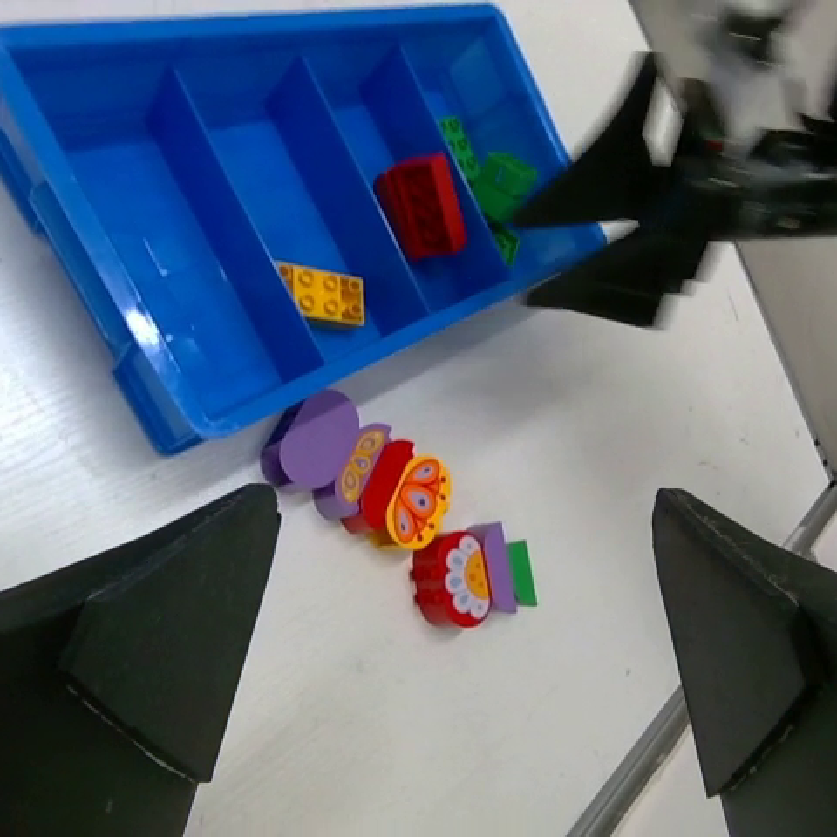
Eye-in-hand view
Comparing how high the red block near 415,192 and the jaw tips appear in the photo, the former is higher.
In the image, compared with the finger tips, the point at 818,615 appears lower.
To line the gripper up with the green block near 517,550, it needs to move 0.03 meters right.
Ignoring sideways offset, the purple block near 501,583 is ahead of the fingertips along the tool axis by 0.13 meters.
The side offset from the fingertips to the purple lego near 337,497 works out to 0.08 meters left.
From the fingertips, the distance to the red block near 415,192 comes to 0.38 meters.
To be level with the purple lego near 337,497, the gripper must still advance 0.14 meters.
